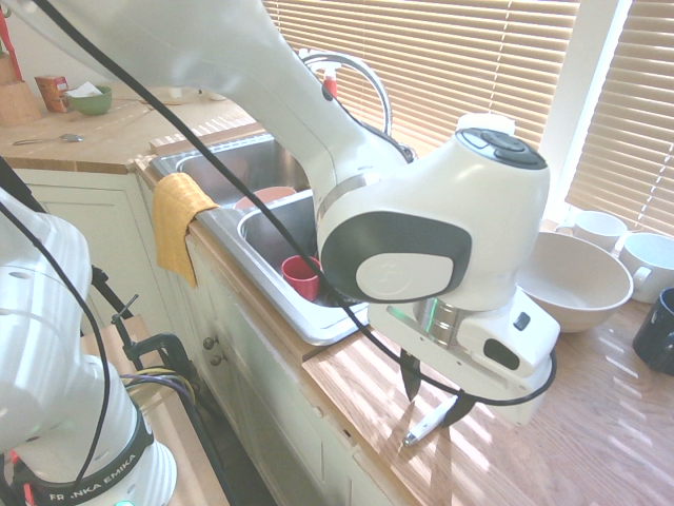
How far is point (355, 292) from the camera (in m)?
0.312
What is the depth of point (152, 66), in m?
0.219
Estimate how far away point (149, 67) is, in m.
0.219
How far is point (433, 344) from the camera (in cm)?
42.6
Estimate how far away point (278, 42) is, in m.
0.300
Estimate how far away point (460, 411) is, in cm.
45.2
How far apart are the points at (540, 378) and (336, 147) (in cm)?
26.7
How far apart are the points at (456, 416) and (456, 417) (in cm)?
0.2
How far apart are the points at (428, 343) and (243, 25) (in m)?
0.329
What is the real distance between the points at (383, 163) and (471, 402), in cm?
26.7
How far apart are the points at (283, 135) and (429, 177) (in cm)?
13.7
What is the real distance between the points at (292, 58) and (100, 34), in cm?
15.2
